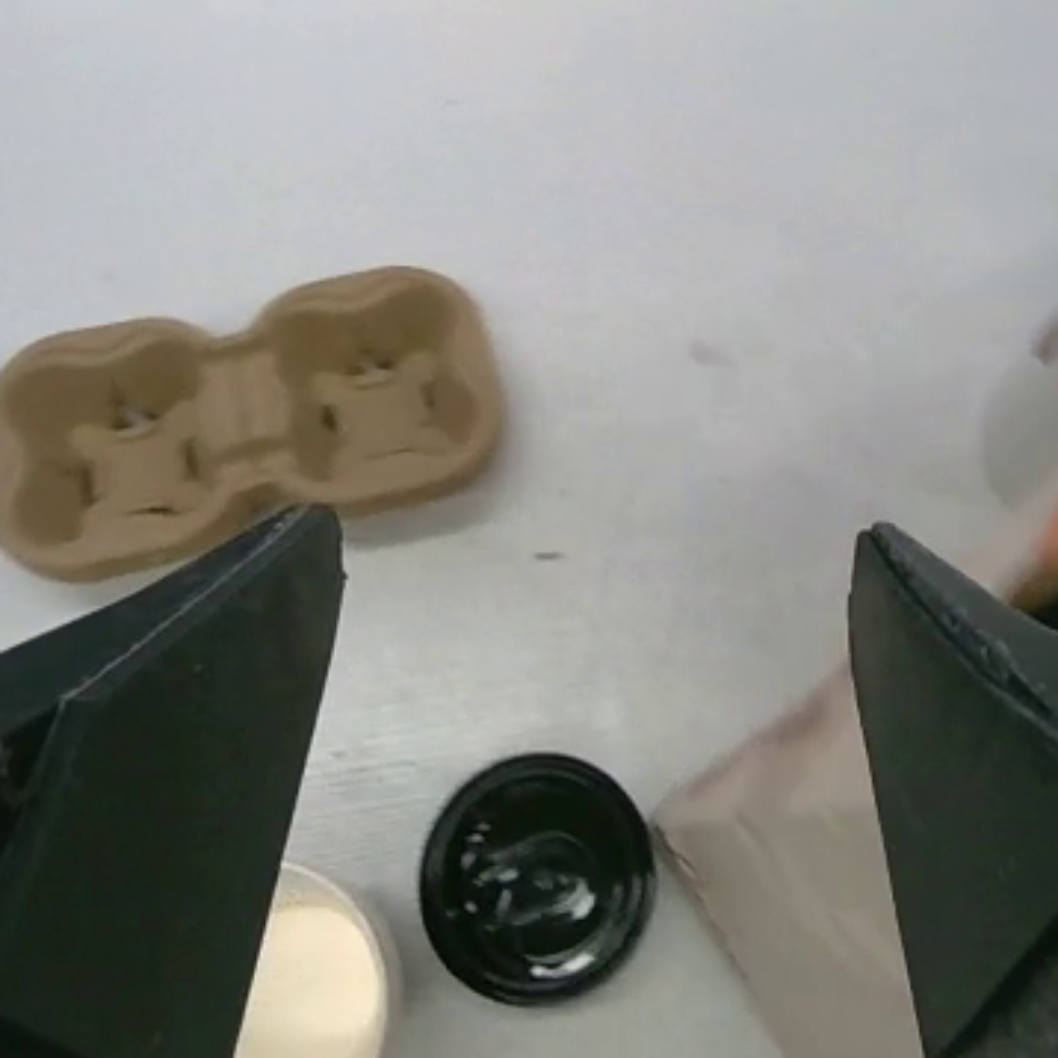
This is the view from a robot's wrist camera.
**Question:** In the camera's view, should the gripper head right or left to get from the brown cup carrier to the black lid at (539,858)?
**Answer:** Right

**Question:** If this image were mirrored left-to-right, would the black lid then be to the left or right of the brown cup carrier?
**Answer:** Left

